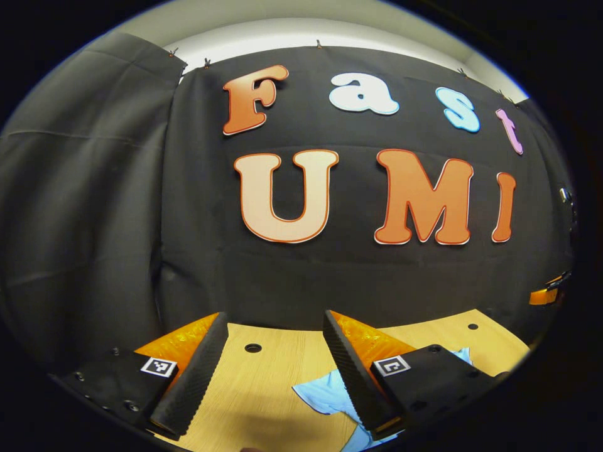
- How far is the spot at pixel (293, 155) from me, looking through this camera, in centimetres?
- 59.4 cm
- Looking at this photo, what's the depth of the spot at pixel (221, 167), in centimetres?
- 65.2 cm
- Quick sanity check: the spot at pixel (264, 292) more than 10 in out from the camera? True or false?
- true
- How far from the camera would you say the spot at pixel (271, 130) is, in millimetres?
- 600 mm
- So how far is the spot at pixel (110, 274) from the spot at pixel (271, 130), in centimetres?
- 73.3 cm
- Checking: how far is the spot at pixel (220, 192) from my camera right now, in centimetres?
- 66.2 cm
